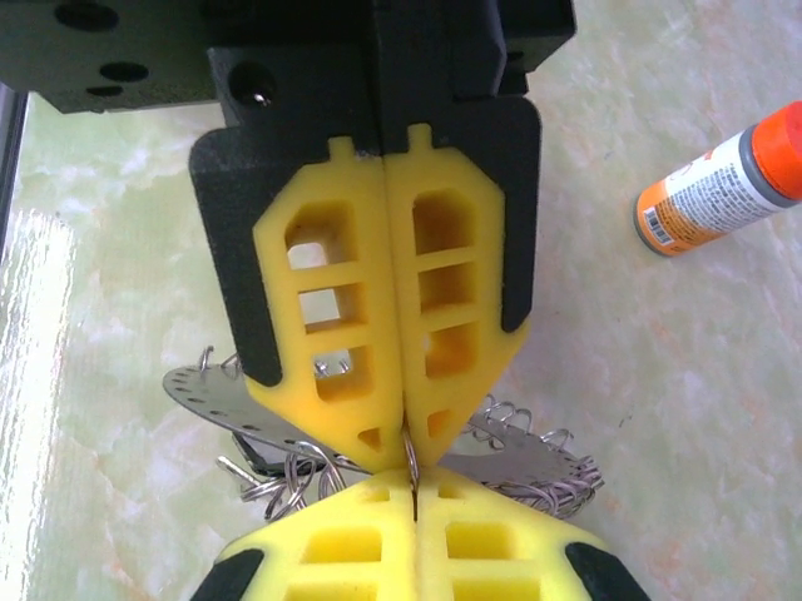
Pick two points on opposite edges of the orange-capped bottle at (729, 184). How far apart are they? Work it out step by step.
Physical size ≈ 5.0 cm
Edge pixels: (710, 150), (751, 222)
Size in the image = √((751 − 710)² + (222 − 150)²) = 83 px
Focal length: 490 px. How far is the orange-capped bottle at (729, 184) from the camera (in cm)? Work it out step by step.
Distance from the camera = focal length × physical size / size in the image = 490 × 5.0 / 83 = 29.5 cm
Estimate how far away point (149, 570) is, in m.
0.205
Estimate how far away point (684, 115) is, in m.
0.401
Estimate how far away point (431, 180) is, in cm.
7.3
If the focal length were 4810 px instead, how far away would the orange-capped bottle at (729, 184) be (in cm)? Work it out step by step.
Distance from the camera = focal length × physical size / size in the image = 4810 × 5.0 / 83 = 289.8 cm
